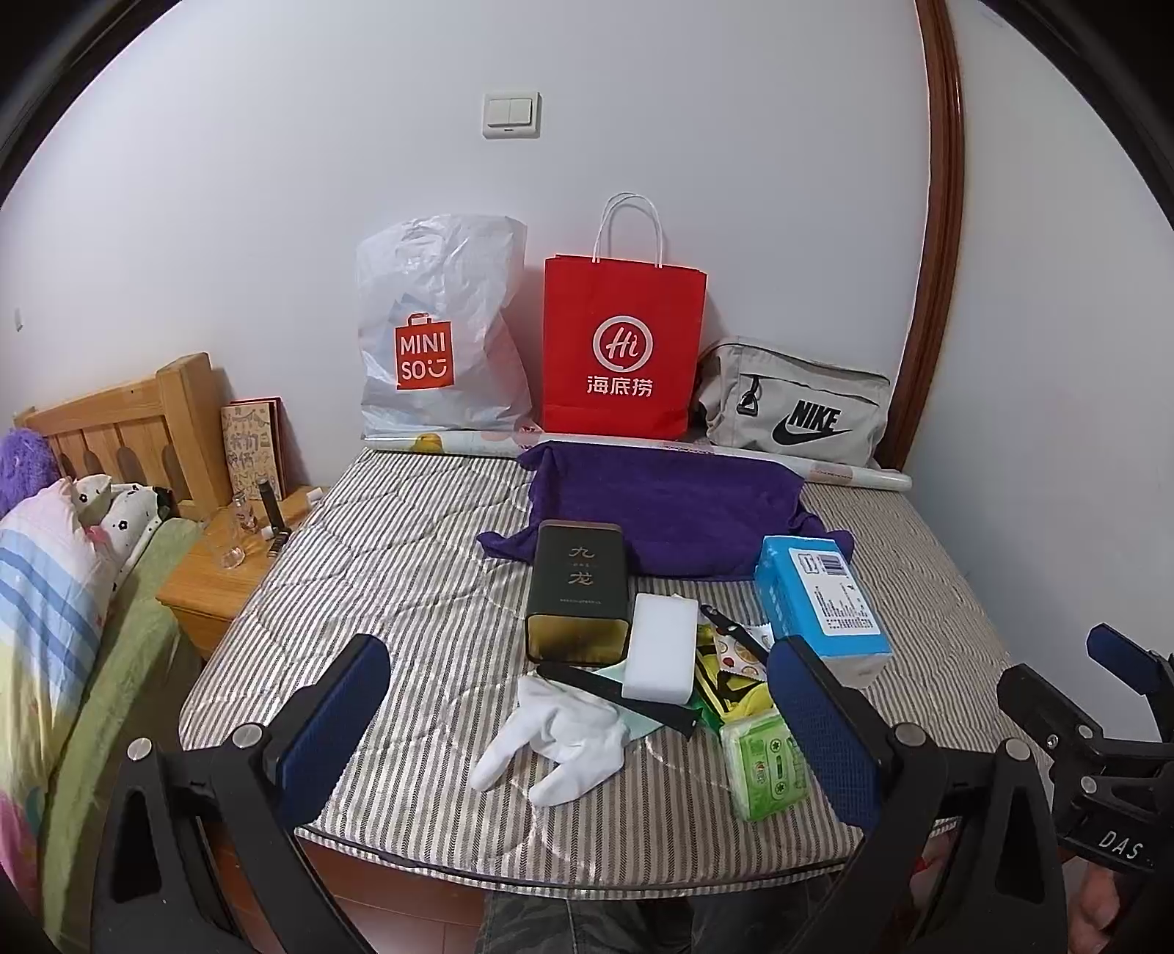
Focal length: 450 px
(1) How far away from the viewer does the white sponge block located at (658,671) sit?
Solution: 299 millimeters.
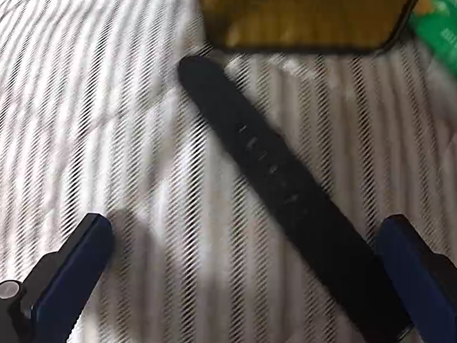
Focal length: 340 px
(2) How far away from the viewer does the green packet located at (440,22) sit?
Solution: 131 millimeters.
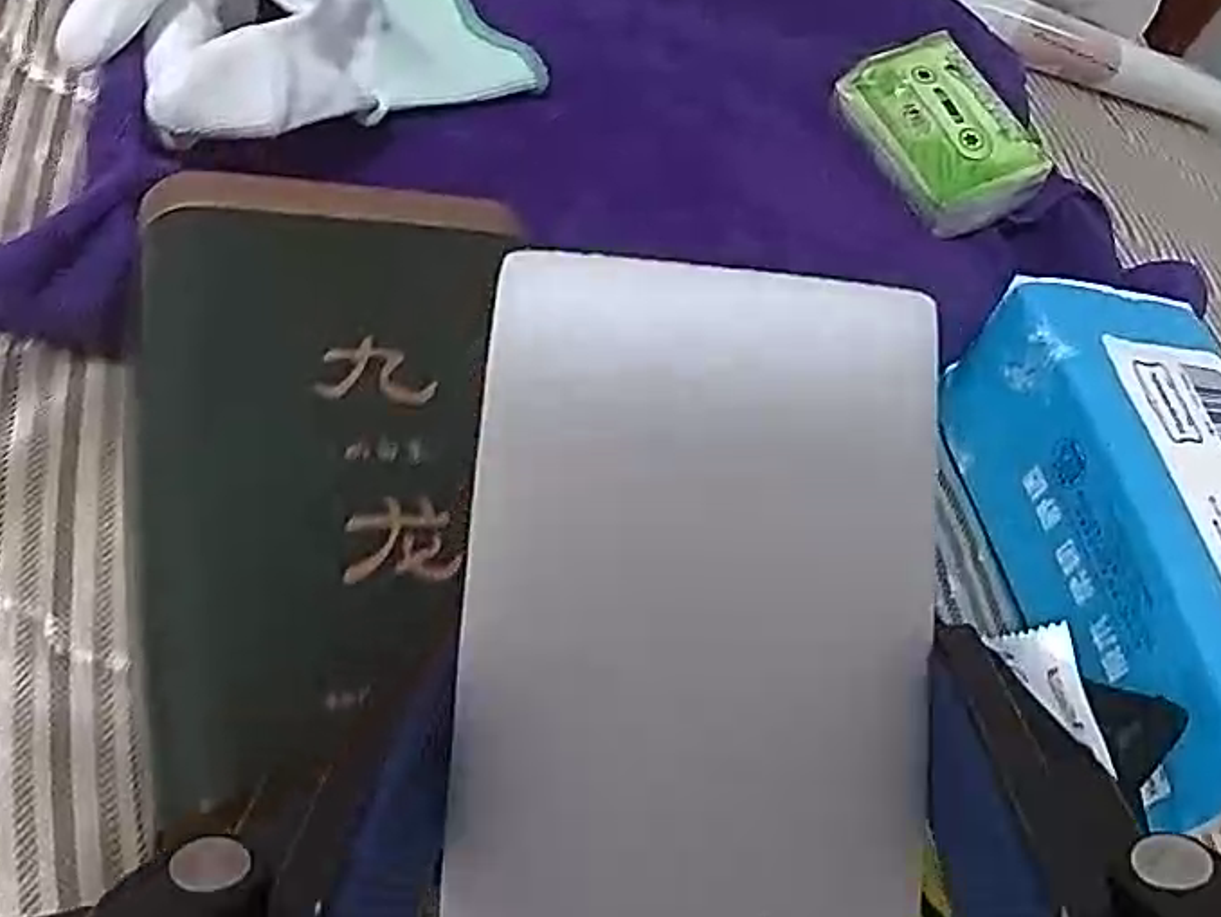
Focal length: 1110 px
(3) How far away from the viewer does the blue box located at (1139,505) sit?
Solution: 263 millimeters.
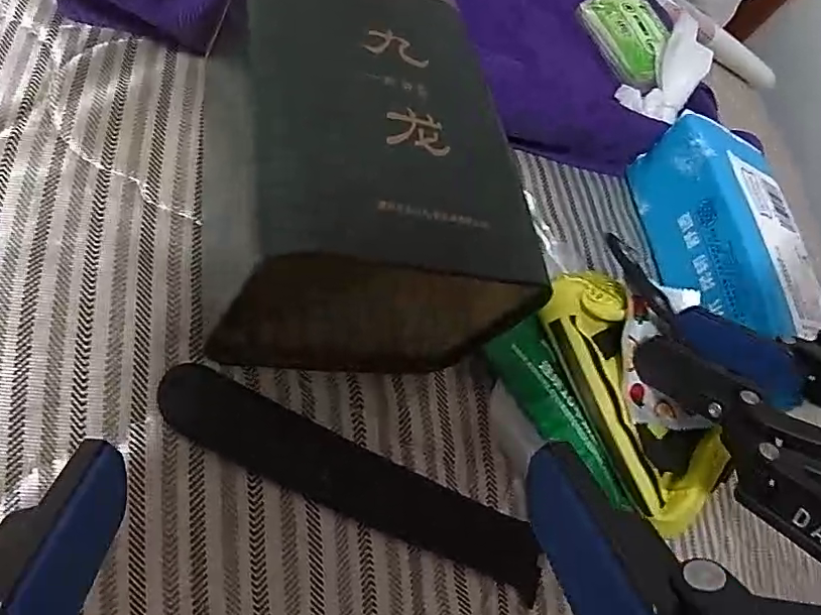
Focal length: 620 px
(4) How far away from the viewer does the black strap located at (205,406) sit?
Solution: 161 millimeters.
